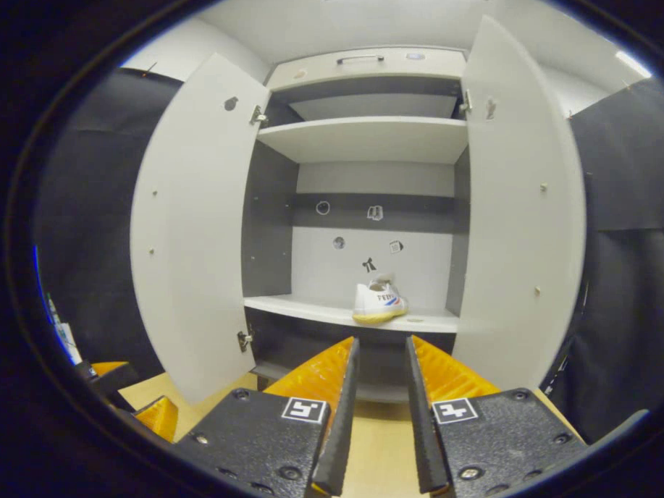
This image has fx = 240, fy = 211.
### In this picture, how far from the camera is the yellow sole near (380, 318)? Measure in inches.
roughly 15.4 inches

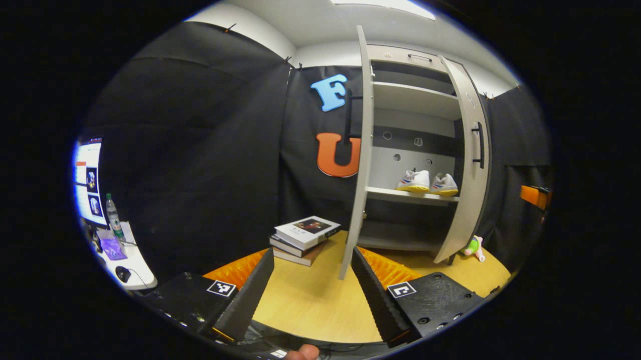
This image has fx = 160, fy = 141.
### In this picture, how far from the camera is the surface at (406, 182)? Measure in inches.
roughly 18.2 inches

